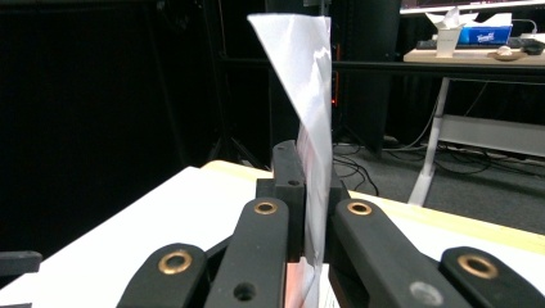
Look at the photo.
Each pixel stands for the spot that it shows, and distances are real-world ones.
A straight line from pixel x=205, y=39 to pixel x=270, y=96 would be 42 cm long.
Looking through the camera, pixel x=270, y=96 is about 147 cm away.
Of pixel x=348, y=93 and pixel x=180, y=145, the one sitting further away is pixel x=348, y=93.
